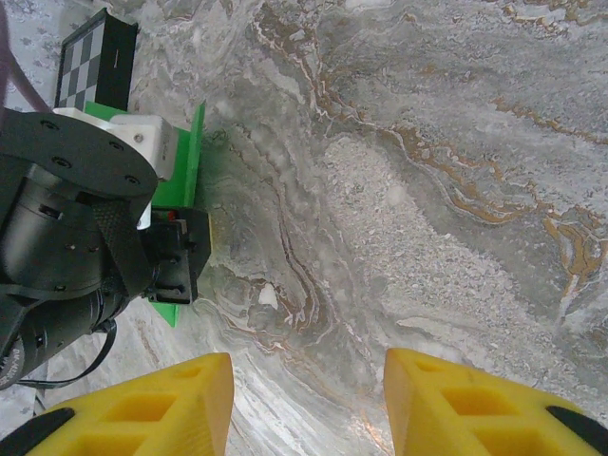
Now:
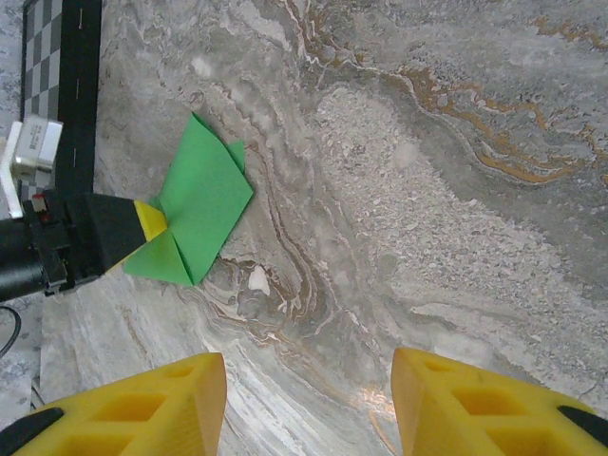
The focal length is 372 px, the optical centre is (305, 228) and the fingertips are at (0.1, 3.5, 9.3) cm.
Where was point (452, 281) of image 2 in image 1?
[430, 299]
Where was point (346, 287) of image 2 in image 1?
[344, 302]
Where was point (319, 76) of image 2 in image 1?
[327, 126]
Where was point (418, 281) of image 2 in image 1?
[403, 299]
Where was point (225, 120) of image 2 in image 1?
[244, 156]
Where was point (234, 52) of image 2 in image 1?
[254, 100]
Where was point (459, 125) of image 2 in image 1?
[438, 174]
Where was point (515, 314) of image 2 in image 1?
[478, 326]
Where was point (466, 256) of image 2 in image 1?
[442, 279]
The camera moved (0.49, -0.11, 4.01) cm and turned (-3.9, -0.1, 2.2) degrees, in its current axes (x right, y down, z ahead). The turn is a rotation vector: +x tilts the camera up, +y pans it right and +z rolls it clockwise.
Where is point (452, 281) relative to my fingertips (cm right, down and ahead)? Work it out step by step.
In image 1: (430, 299)
Lens distortion: small
Without the rotation = (430, 299) rotated by (3.9, 0.1, -2.2) degrees = (432, 268)
Disparity in x = 432 - 452 = -20 px
Pixels from centre = 432 - 305 = 127 px
Depth = (focal length * move right - pixels from centre * move ahead) / disparity = (372 * 0.49 - 127 * 4.01) / (-20) = (182.28 - 509.27) / (-20) = -326.99 / (-20) = 16.3 cm
Right of the camera = (x - centre x) * depth / focal length = (452 - 305) * 16.3 / 372 = 6.4 cm
Down from the camera = (y - centre y) * depth / focal length = (281 - 228) * 16.3 / 372 = 2.3 cm
From the fingertips = (right, down, depth) - fingertips = (6.4, 2.3, 16.3) - (0.1, 3.5, 9.3) = (6.3, -1.2, 7.0) cm
Is that point where the fingertips would close? no
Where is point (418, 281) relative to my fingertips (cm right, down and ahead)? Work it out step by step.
In image 1: (403, 299)
Lens distortion: small
Without the rotation = (403, 299) rotated by (3.9, 0.1, -2.2) degrees = (405, 269)
Disparity in x = 405 - 418 = -13 px
Pixels from centre = 405 - 305 = 100 px
Depth = (focal length * move right - pixels from centre * move ahead) / disparity = (372 * 0.49 - 100 * 4.01) / (-13) = (182.28 - 401) / (-13) = -218.72 / (-13) = 16.8 cm
Right of the camera = (x - centre x) * depth / focal length = (418 - 305) * 16.8 / 372 = 5.1 cm
Down from the camera = (y - centre y) * depth / focal length = (281 - 228) * 16.8 / 372 = 2.4 cm
From the fingertips = (right, down, depth) - fingertips = (5.1, 2.4, 16.8) - (0.1, 3.5, 9.3) = (5.0, -1.1, 7.5) cm
Is that point where the fingertips would close? no
